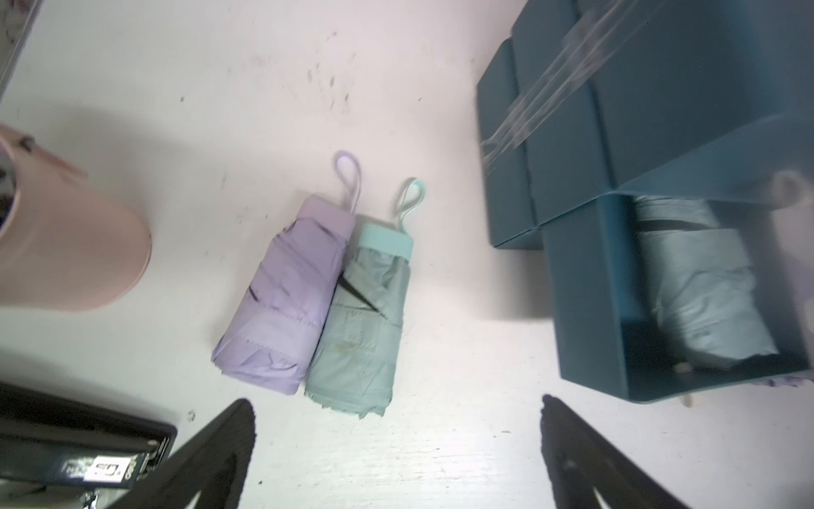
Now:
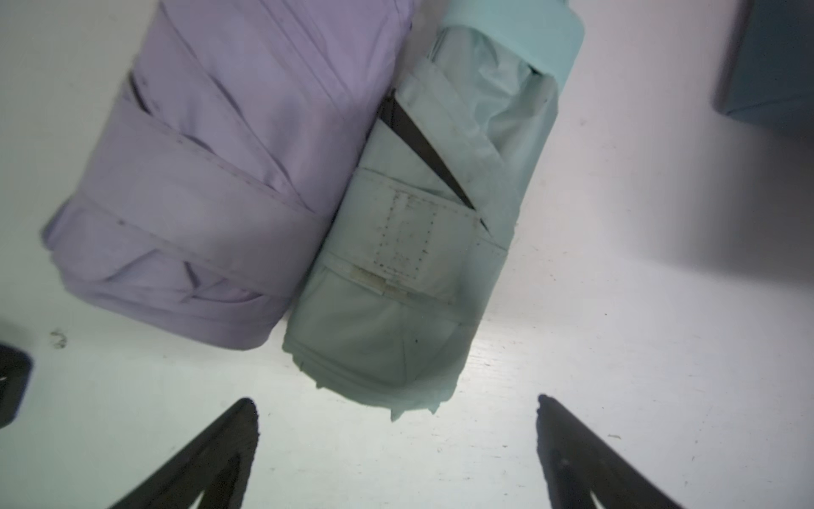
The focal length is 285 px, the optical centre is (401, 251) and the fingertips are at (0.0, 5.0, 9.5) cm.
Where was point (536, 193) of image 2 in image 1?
[418, 298]
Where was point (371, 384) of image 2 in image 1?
[346, 398]
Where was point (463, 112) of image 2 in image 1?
[369, 277]
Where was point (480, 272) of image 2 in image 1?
[388, 337]
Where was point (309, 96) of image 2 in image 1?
[311, 284]
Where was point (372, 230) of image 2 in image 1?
[339, 328]
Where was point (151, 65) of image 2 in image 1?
[258, 285]
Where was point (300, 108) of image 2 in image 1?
[308, 289]
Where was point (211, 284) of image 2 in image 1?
[277, 361]
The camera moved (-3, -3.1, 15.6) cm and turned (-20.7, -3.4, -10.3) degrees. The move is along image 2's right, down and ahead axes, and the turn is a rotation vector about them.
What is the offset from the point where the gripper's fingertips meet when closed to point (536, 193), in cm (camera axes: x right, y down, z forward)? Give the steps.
Same point in image 1: (418, 298)
Lens distortion: small
With the camera's turn undone = (418, 298) rotated by (20.7, 3.4, 10.3) degrees = (436, 198)
Shift in x = 436 - 536 = -100 px
Pixels from centre = 436 - 401 = 35 px
Depth = (focal length * move right - pixels from centre * move ahead) / shift = (285 * (-3) - 35 * 15.6) / (-100) = (-855 - 546) / (-100) = -1401 / (-100) = 14.0 cm
Right of the camera: about 6.6 cm
Down from the camera: about -2.7 cm
Offset = (right, down, depth) - fingertips = (6.6, -2.7, 14.0) - (0.0, 5.0, 9.5) = (6.6, -7.7, 4.5) cm
Is that point where the fingertips would close? no
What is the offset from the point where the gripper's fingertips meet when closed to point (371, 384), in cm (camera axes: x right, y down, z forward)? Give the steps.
Same point in image 1: (346, 398)
Lens distortion: small, but non-square pixels can throw off triangulation
Depth: about 10.6 cm
Right of the camera: about -1.1 cm
Down from the camera: about 4.6 cm
Offset = (right, down, depth) - fingertips = (-1.1, 4.6, 10.6) - (0.0, 5.0, 9.5) = (-1.1, -0.4, 1.1) cm
Is that point where the fingertips would close? maybe
